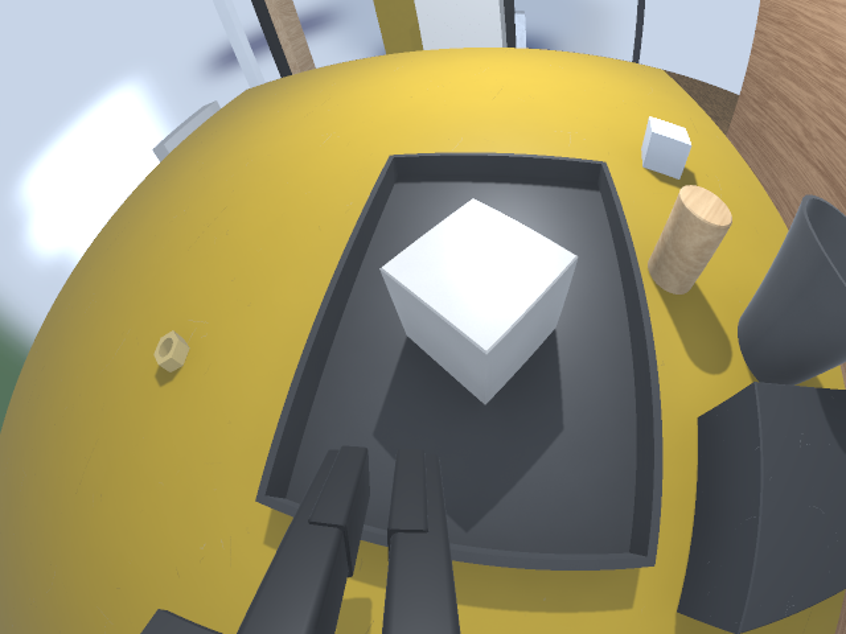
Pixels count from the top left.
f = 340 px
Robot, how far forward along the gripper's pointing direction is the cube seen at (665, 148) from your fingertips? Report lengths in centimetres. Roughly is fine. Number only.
13
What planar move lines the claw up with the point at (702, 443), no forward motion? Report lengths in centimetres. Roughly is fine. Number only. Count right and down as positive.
(15, 1)
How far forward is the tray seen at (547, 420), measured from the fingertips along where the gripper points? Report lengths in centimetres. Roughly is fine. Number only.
4
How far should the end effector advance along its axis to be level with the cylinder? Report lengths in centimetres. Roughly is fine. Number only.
4
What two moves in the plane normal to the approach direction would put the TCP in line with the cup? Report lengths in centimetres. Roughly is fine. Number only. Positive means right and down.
(20, -6)
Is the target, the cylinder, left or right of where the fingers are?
right
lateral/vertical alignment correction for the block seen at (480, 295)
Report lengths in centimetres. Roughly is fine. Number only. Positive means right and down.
(3, -6)
